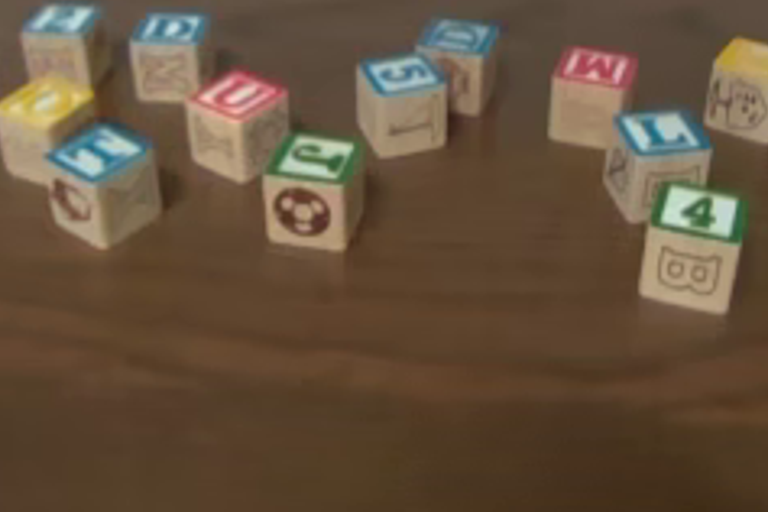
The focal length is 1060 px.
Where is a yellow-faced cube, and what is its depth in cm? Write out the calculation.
Position in the image: (753, 82)
Endpoints: (741, 134), (763, 46)
Apparent span = √((763 − 741)² + (134 − 46)²) = 91 px
Physical span ≈ 3.9 cm
Depth = focal length × physical span / apparent span = 1060 × 3.9 / 91 = 45.4 cm
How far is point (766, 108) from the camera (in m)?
0.437
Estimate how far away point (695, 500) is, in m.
0.291
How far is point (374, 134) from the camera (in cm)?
43.6
